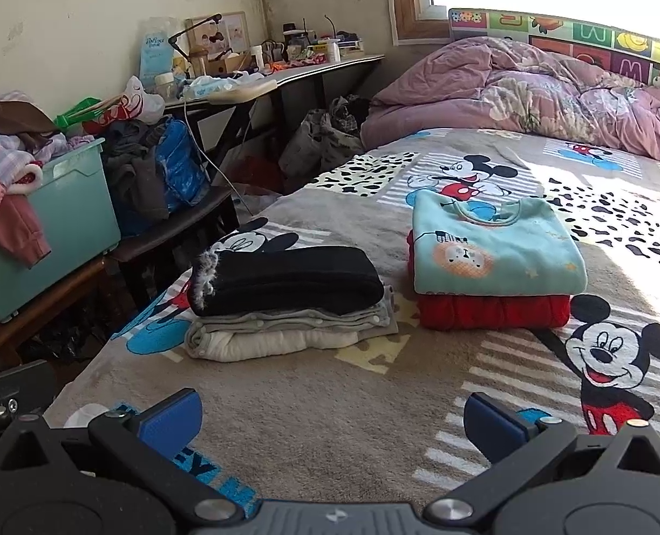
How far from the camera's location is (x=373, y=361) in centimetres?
43.7

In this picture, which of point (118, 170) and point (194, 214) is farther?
point (194, 214)

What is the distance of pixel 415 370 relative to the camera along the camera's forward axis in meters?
0.416

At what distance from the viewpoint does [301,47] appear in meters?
1.615

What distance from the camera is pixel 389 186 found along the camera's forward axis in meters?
0.847

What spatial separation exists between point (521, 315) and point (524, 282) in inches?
1.88

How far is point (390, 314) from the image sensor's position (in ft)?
1.568

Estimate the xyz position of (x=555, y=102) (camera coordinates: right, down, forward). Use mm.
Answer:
(746, -568, 1108)

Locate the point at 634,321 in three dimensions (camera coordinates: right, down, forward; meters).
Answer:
(0.406, 0.064, 0.419)

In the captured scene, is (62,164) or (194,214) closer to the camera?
(62,164)

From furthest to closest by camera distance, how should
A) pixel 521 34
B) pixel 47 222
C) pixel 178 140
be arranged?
pixel 521 34 > pixel 178 140 > pixel 47 222

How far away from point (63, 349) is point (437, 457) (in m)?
1.008

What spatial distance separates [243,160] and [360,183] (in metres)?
1.144

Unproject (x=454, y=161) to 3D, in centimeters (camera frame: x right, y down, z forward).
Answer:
(31.0, -26.9, 95.2)

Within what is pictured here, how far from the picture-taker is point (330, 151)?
5.353 ft

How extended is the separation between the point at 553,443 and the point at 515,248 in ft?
1.308

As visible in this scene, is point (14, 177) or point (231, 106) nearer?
point (14, 177)

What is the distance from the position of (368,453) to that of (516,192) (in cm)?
66.0

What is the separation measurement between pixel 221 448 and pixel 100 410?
0.185m

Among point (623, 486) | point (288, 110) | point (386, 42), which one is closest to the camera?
point (623, 486)

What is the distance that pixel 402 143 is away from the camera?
1170 mm

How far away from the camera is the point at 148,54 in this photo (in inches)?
50.66

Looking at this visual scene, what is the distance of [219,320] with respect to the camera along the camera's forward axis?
462 millimetres
